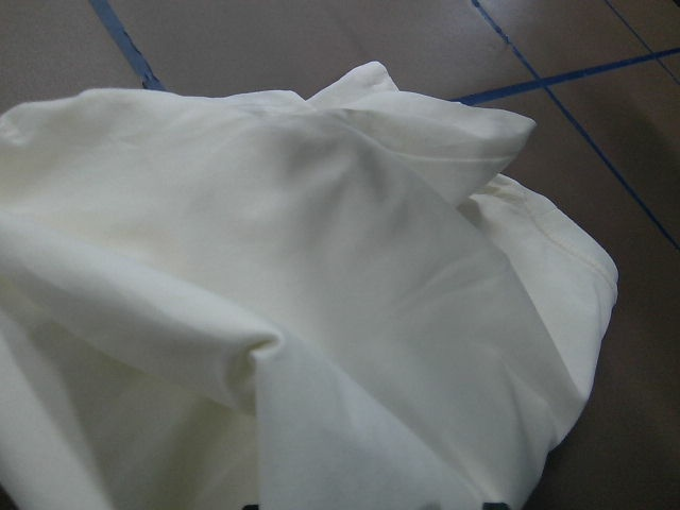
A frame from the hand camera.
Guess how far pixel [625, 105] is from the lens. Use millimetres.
588 millimetres
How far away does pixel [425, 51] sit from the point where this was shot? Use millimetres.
422 millimetres
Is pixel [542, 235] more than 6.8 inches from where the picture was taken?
yes
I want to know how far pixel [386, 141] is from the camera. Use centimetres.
27.7 centimetres
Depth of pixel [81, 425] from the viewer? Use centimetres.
16.5 centimetres
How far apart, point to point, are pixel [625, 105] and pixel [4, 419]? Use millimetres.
664 millimetres
